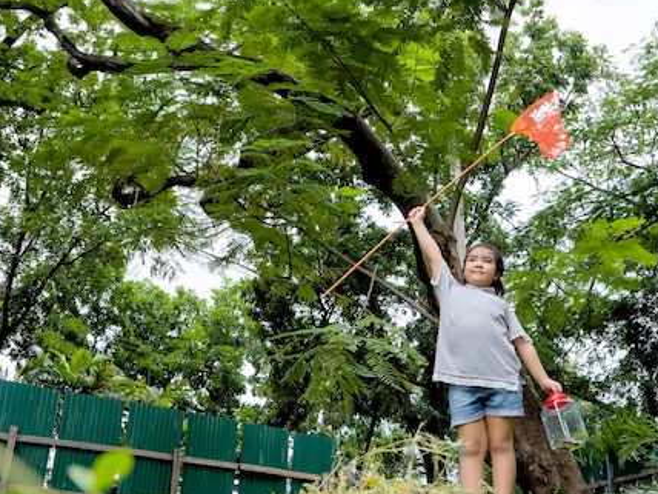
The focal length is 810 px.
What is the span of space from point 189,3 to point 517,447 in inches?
148

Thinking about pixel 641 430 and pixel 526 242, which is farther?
pixel 526 242

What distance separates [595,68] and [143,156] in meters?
10.5

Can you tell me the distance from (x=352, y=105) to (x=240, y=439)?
3854mm

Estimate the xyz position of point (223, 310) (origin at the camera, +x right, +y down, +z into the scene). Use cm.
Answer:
(-278, 167, 2161)

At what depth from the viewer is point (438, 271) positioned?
4318 millimetres

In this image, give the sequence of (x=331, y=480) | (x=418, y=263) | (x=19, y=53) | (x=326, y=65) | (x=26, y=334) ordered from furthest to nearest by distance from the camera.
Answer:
(x=26, y=334) > (x=19, y=53) > (x=418, y=263) > (x=326, y=65) > (x=331, y=480)

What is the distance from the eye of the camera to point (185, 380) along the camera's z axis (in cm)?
1964

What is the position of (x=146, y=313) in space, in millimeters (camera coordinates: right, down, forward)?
(-4633, 1684, 20861)

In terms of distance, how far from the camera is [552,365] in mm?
9120

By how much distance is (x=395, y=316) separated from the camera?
14.8 metres

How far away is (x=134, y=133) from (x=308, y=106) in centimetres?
113

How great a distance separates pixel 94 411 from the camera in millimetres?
6893

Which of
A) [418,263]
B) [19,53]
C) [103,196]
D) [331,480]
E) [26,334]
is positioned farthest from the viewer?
[26,334]

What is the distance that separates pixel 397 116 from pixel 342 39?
960 mm

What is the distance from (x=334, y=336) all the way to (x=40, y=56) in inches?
165

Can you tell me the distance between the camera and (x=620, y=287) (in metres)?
5.55

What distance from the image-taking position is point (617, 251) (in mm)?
5155

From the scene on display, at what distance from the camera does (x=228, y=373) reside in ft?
64.6

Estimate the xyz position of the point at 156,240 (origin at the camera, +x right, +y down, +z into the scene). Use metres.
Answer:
(-1.21, -0.04, 5.74)

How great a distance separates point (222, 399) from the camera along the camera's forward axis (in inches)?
766

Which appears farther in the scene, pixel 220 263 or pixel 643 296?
pixel 643 296

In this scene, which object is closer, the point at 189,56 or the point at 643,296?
the point at 189,56
